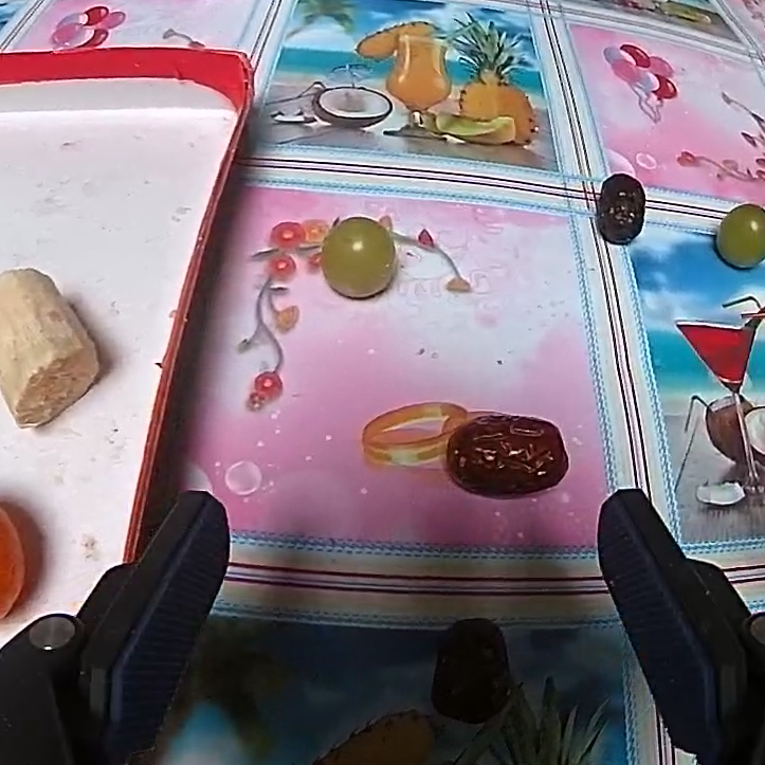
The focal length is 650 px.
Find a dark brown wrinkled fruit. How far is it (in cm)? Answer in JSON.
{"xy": [499, 455], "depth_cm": 16.6}
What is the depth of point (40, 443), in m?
0.16
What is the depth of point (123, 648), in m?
0.07
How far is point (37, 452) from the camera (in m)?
0.16
